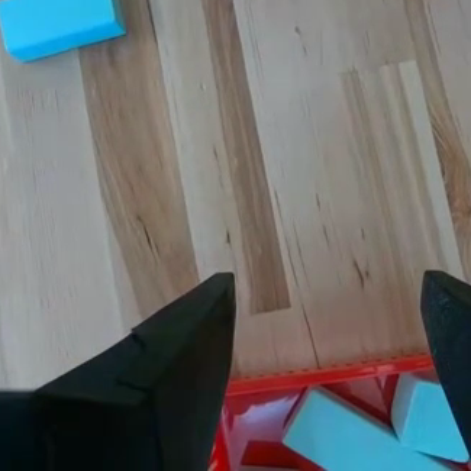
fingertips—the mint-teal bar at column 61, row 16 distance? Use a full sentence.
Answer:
Distance from the claw tips to the mint-teal bar at column 61, row 16 is estimated at 220 mm.
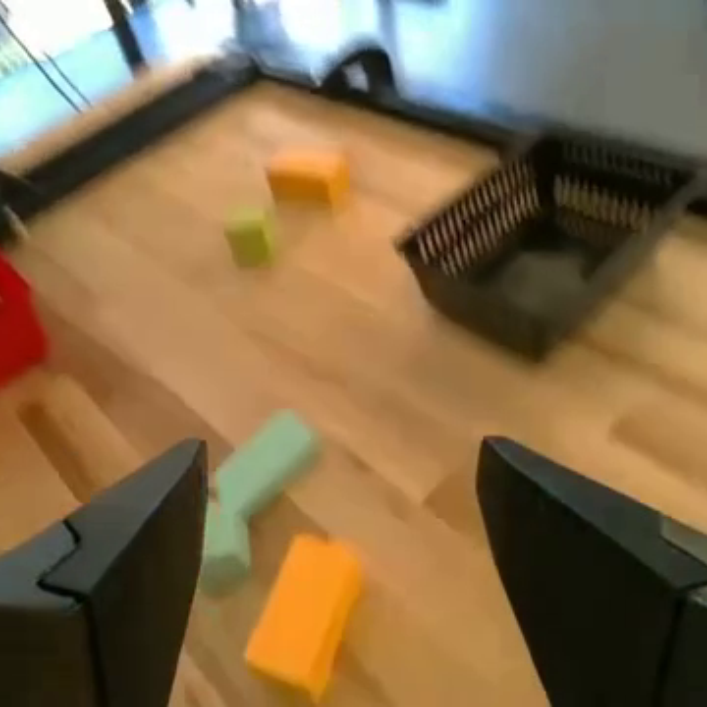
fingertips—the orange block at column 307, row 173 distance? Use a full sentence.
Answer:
Distance from the claw tips to the orange block at column 307, row 173 is estimated at 438 mm.
